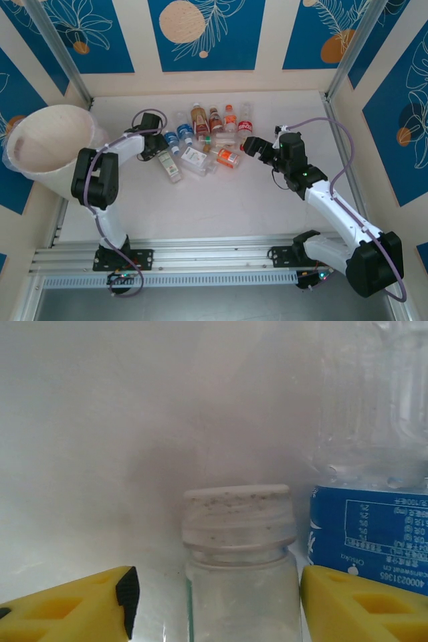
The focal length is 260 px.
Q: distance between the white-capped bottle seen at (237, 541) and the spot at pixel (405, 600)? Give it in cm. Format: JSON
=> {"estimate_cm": 4.5}
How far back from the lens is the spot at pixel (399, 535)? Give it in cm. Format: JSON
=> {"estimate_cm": 7.8}
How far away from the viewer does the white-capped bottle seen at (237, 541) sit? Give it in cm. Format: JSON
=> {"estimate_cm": 8.1}
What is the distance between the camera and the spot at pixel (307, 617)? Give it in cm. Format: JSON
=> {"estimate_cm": 8.6}
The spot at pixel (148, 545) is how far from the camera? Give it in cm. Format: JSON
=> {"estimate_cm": 11.5}
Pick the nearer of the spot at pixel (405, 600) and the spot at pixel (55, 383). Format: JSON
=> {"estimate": "spot at pixel (405, 600)"}
